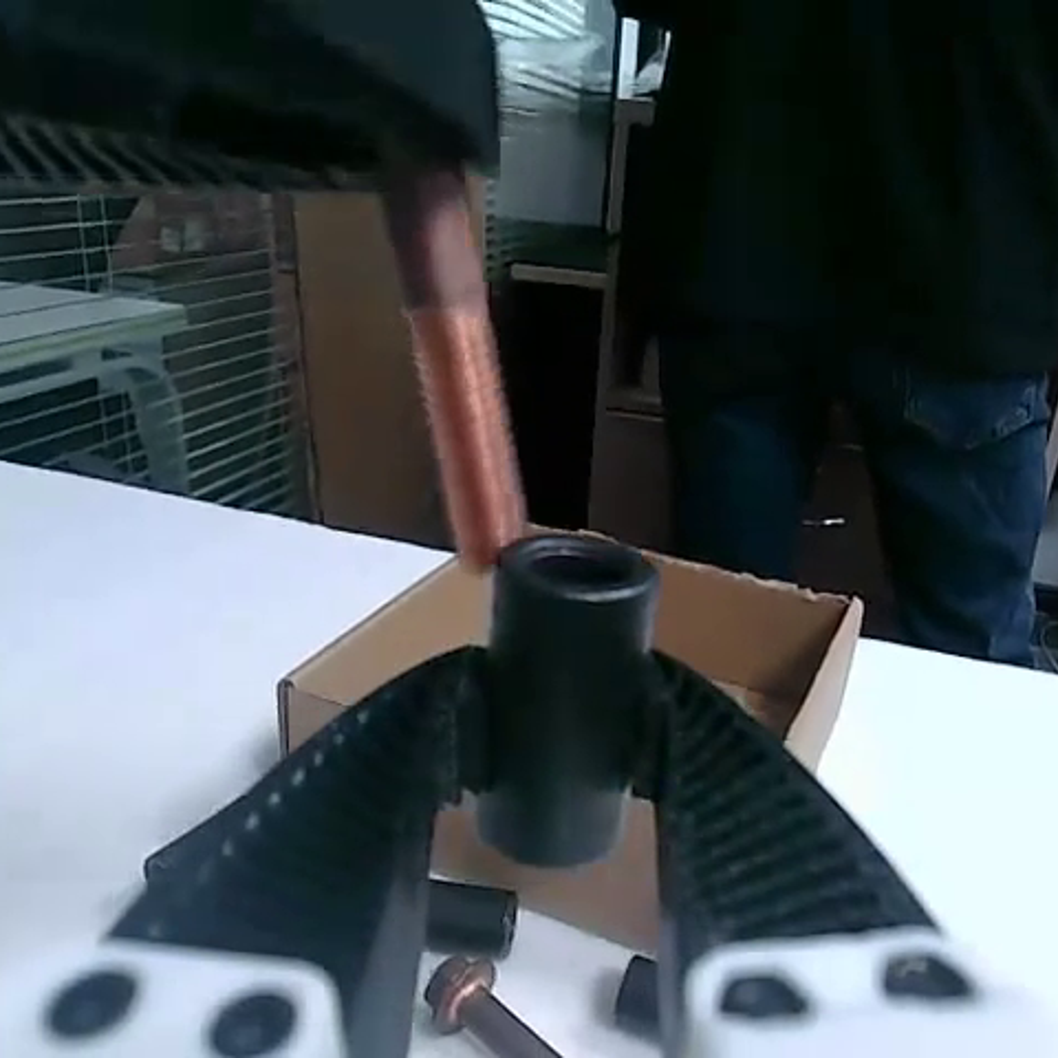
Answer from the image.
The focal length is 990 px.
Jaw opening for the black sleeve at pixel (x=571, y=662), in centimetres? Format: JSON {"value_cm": 2.0}
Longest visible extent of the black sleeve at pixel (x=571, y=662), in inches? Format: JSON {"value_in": 1.7}
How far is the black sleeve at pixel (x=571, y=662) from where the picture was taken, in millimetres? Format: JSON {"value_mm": 121}
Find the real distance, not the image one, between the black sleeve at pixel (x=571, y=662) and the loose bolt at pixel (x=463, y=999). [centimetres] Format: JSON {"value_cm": 19.0}
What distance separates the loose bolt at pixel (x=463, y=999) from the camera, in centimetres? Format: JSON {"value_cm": 27.2}
